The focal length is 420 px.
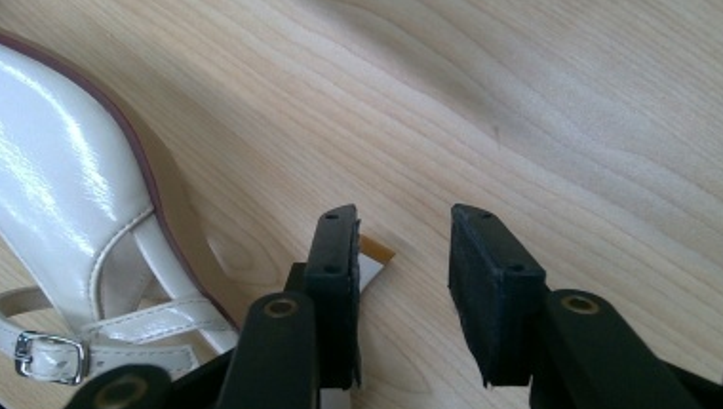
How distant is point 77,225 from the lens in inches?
4.46

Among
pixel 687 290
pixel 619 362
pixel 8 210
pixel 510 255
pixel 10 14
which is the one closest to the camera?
pixel 619 362

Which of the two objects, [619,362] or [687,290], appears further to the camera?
[687,290]

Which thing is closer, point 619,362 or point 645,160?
point 619,362

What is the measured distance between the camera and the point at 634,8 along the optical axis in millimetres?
164

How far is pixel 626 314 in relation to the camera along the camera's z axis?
161mm

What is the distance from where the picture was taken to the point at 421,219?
17.0cm

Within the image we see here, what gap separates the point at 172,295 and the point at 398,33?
13.3 centimetres

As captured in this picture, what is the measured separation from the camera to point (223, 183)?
180 millimetres

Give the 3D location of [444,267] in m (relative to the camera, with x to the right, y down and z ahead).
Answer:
(0.034, 0.026, 0.169)

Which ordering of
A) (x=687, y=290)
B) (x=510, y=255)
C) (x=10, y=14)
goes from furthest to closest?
1. (x=10, y=14)
2. (x=687, y=290)
3. (x=510, y=255)

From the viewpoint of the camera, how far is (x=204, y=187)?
0.181 metres

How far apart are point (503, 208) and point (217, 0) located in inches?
5.98

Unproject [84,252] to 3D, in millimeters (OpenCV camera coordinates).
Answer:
(-75, 13, 113)

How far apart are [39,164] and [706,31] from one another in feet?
0.778

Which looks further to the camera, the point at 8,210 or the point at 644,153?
the point at 644,153

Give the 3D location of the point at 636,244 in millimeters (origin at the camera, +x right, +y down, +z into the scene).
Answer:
(110, 16, 161)

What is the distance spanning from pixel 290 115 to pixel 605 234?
0.455 feet

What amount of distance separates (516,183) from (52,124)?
0.516 feet

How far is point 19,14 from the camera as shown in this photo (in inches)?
7.58

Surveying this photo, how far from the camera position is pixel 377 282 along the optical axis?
17.1 centimetres

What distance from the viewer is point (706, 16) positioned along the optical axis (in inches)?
6.36
